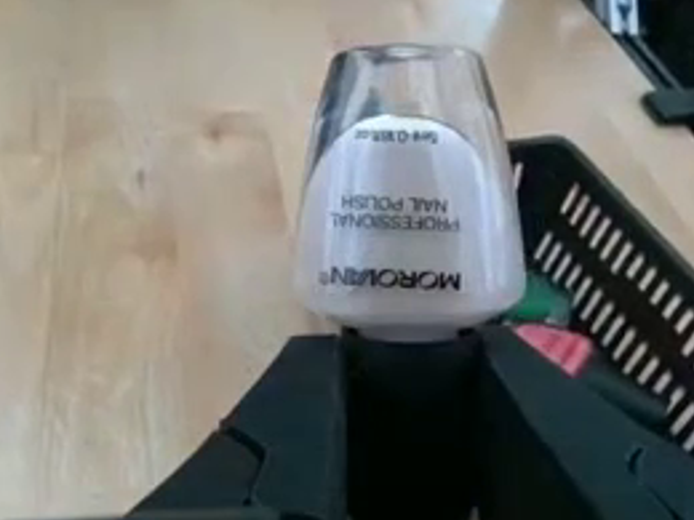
camera-to-spot at (367, 118) distance (cm) ... 9.3
depth reading for the nail polish bottle at pixel (404, 204) (cm) ... 9.0
the spot at (289, 97) z distance from camera (cm) ... 44.0
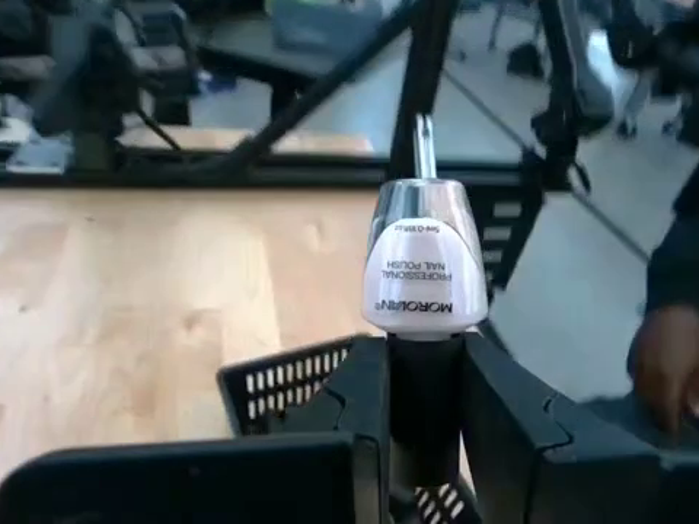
camera-to-little white nail polish bottle at pixel (418, 262) distance (cm) ... 9.0
depth reading for the spot at (554, 29) (cm) ... 62.9
the spot at (402, 271) z distance from camera (cm) ... 9.0
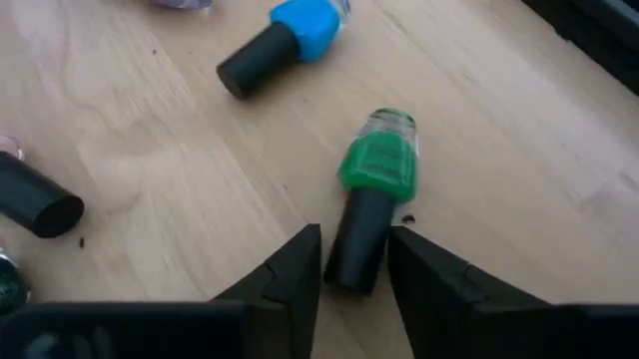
camera-to-spot at (590, 299) distance (cm) ... 10.6
depth reading for the spot at (209, 151) (cm) ... 11.7
the green bottle at pixel (379, 165) z distance from camera (cm) ... 10.2
